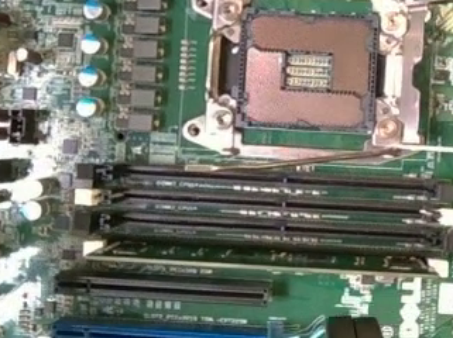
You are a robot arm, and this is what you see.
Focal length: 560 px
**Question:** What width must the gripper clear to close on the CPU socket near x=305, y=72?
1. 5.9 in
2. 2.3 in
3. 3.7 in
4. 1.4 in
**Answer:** 2

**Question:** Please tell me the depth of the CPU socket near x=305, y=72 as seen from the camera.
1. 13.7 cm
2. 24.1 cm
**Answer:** 2

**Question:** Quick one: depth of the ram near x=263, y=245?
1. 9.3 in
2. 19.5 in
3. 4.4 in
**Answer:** 1

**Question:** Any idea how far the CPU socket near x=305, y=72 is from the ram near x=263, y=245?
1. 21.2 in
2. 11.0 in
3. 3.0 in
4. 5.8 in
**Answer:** 3

